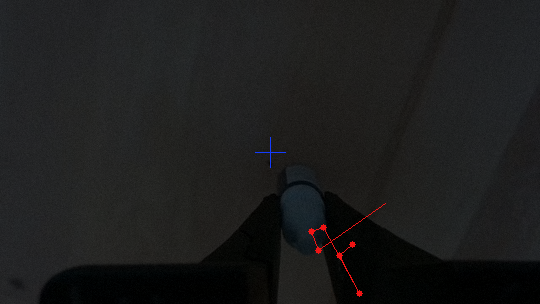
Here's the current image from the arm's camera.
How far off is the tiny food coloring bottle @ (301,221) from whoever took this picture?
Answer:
about 0.09 m
